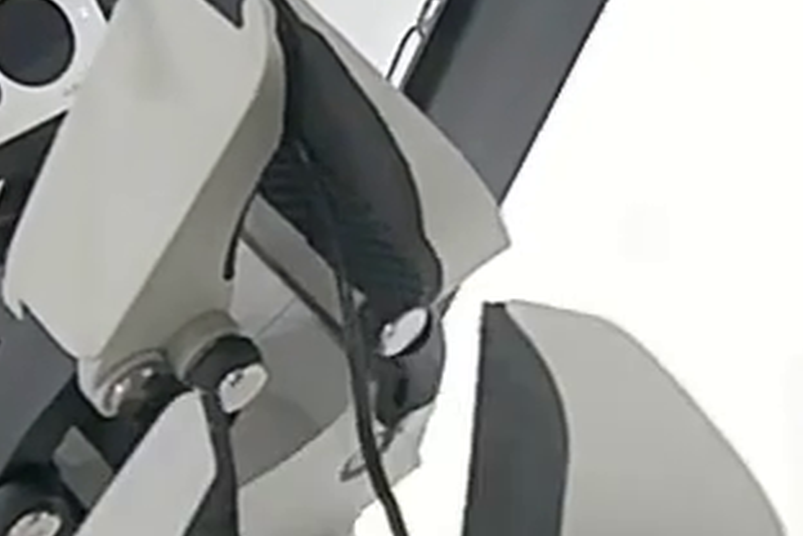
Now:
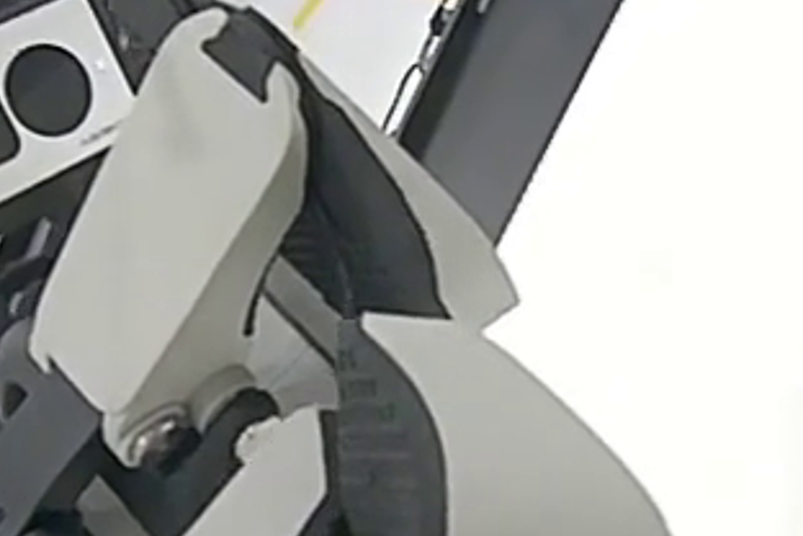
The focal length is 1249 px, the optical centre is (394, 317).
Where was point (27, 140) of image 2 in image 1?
[7, 90]
